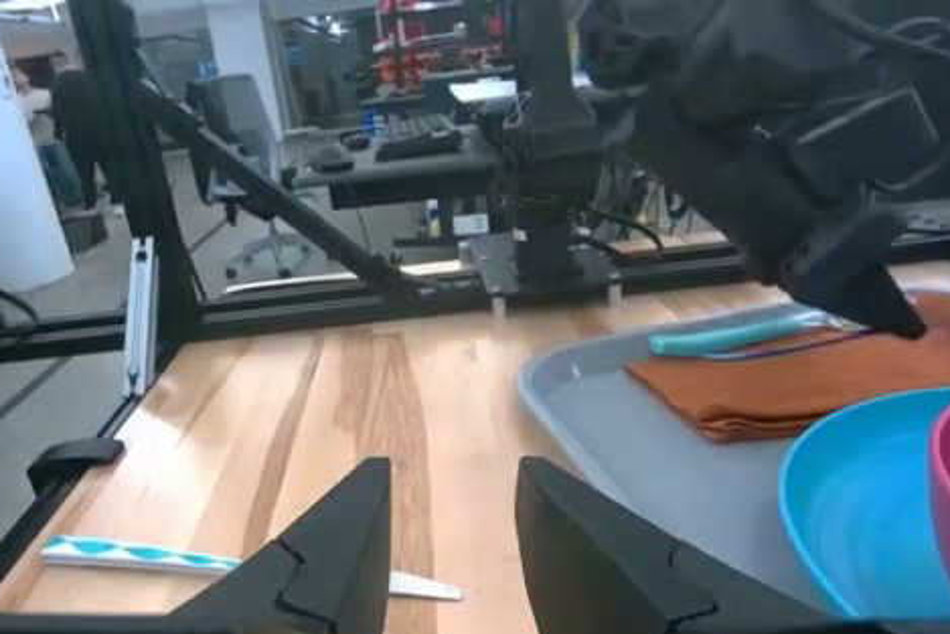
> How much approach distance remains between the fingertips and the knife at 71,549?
20.1 cm
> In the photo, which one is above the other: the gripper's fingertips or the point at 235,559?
the gripper's fingertips
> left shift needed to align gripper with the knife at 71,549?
yes
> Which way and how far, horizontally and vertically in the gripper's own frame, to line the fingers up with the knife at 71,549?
left 18.3 cm, then down 16.0 cm
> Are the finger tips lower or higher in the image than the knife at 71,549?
higher
